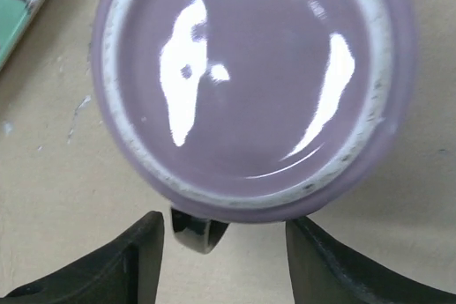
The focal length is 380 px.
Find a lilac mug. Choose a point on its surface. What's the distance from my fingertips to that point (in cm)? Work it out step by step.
Where the fingertips would meet: at (224, 219), depth ≈ 15.0 cm
Lilac mug: at (253, 54), depth ≈ 9.0 cm
Ahead = object depth − fingertip depth = 9.0 − 15.0 = -6.0 cm
Right of the fingertips ≈ 0.7 cm
Down from the fingertips ≈ -4.5 cm
Straight-line distance = √(ahead² + right² + down²) = √((-6.0)² + 0.7² + (-4.5)²) = 7.5 cm
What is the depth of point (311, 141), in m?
0.090
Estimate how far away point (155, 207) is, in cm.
20.6
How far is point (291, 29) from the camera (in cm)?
8.6
